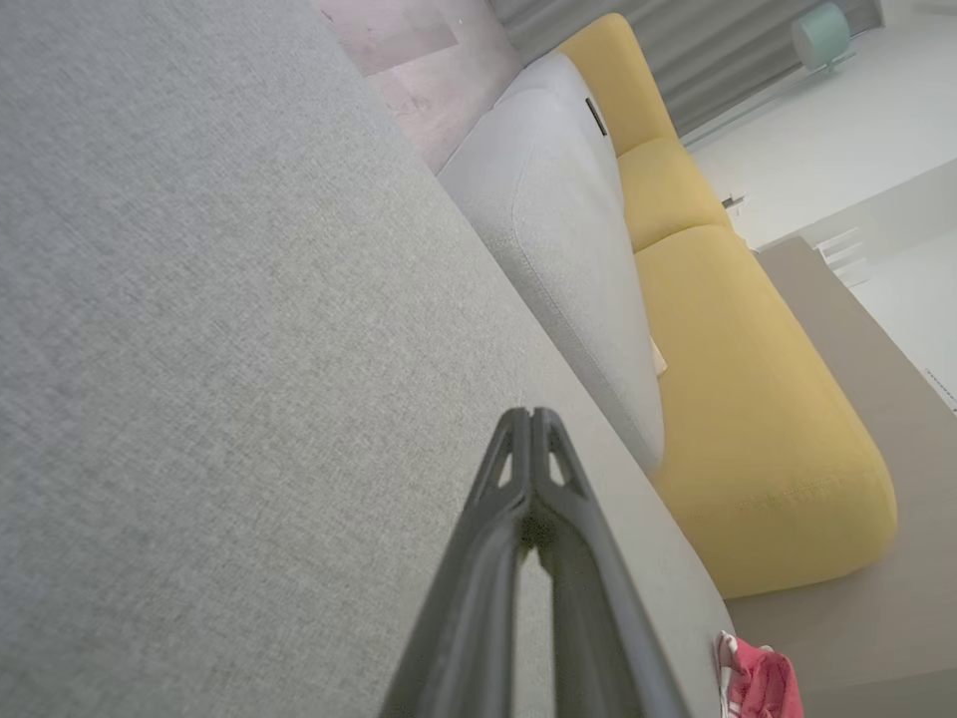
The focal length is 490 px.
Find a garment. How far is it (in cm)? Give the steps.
Location: (763, 682)
Edges: (717, 674), (795, 674)
Size in pixels = 795 - 717 = 78 px
Actual size: about 7.2 cm
Distance from the camera = focal length * actual size / size in pixels = 490 * 7.2 / 78 = 45.2 cm
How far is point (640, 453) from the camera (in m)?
0.84
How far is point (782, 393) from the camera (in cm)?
94.2
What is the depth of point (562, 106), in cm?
139.7
